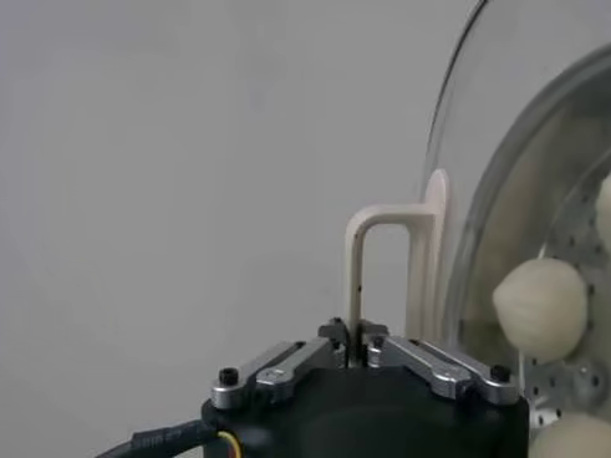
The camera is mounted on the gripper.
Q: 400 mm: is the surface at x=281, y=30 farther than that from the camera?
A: Yes
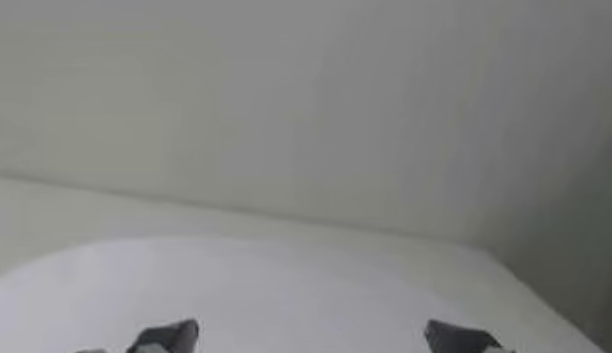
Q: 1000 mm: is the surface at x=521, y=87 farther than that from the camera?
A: No
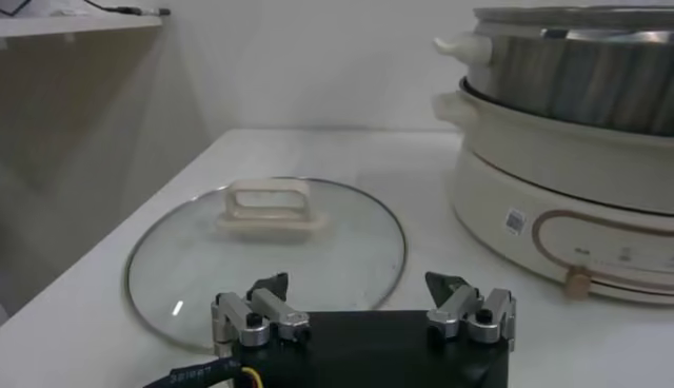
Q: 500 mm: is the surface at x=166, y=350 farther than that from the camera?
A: No
